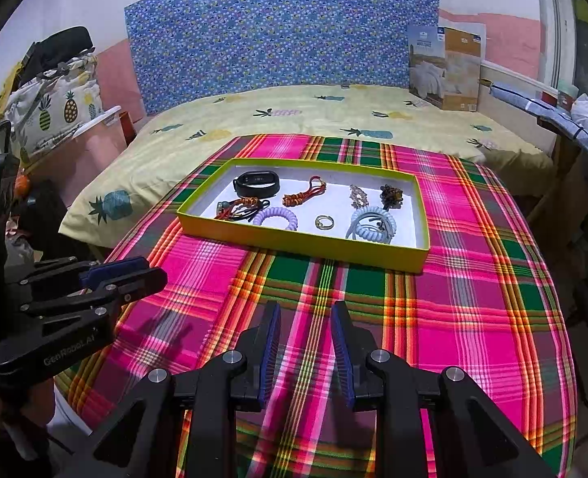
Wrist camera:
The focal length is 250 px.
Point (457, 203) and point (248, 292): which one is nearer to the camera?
point (248, 292)
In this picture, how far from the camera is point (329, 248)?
23.4 cm
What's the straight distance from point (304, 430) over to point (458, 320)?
16.2 cm
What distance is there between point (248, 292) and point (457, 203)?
31.4 cm
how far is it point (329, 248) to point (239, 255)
9.6 cm
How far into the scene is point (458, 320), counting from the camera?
18.2 cm
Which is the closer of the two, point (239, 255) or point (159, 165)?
point (239, 255)
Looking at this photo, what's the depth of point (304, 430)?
13.2 cm
